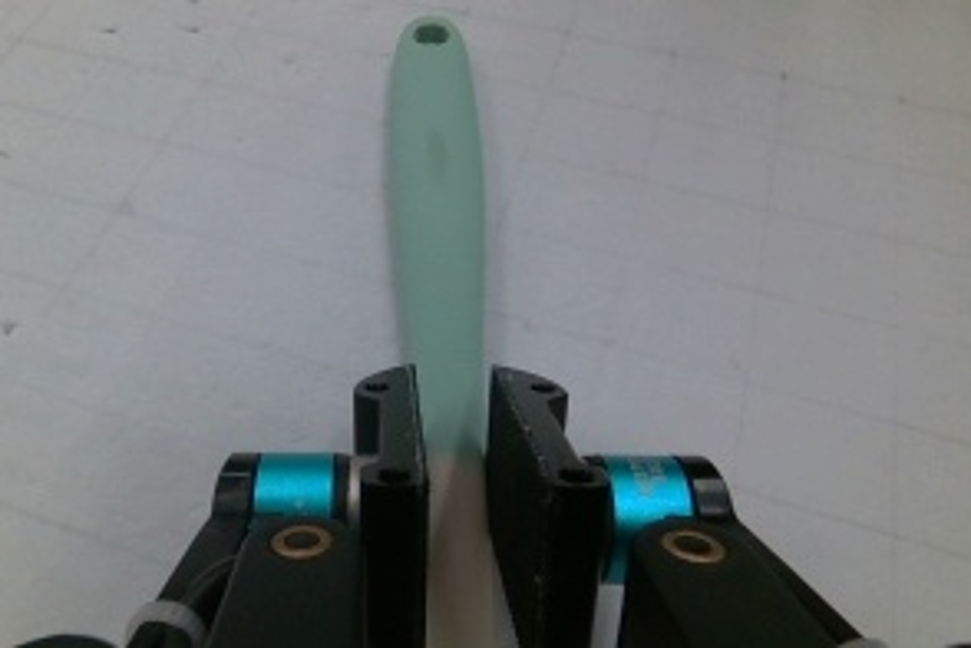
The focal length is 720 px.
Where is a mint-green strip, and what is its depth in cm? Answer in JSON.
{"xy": [434, 130], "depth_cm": 14.0}
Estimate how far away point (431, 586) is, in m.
0.092
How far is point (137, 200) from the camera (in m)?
0.141
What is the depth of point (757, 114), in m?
0.150
